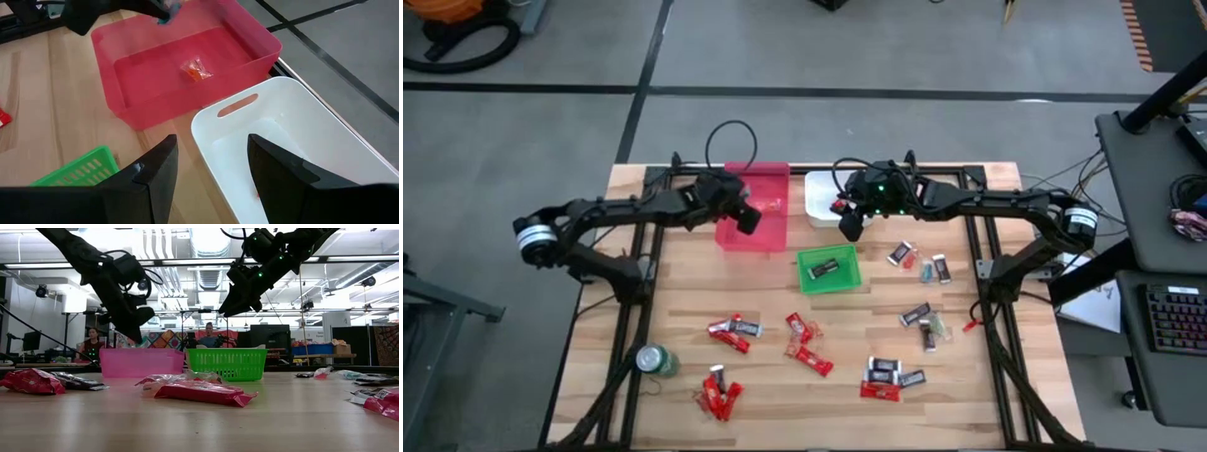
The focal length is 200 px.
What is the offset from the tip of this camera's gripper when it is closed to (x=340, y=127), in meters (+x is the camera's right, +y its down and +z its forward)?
(0.132, -0.002, 0.093)

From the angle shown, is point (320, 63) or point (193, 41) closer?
point (193, 41)

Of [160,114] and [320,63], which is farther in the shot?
[320,63]

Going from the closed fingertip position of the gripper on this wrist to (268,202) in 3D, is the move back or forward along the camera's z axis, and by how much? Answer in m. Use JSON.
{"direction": "back", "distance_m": 0.026}

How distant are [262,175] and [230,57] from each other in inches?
12.45

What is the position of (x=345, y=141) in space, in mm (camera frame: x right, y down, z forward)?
(148, 31, 203)

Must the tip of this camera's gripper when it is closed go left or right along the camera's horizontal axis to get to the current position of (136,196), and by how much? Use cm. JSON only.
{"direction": "left", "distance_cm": 2.6}

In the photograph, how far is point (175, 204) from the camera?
0.24 metres

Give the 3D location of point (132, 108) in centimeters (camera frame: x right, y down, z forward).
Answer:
(-8.1, -0.3, 25.0)

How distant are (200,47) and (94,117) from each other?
0.23 meters

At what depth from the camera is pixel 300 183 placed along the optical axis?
62 millimetres

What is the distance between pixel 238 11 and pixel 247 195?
0.30 metres

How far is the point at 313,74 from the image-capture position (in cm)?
148.6

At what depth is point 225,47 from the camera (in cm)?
39.0

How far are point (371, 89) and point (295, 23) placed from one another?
33.30 inches

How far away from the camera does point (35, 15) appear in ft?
1.39

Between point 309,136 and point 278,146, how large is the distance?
0.19 m

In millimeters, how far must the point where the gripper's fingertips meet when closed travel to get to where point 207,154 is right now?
167

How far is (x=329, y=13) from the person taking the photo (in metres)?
1.89

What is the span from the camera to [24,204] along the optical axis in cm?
3.5

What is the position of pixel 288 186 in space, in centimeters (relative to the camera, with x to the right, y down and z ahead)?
(3.1, 2.6, 6.9)

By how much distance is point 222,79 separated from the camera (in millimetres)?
278

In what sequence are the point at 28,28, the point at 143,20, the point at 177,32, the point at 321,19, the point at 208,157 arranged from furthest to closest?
the point at 321,19
the point at 28,28
the point at 177,32
the point at 143,20
the point at 208,157

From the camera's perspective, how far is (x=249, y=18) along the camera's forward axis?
0.34 metres

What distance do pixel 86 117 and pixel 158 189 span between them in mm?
298

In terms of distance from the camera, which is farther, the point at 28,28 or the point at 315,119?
the point at 28,28

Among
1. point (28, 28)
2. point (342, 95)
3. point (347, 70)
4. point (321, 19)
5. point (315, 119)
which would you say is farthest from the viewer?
point (321, 19)
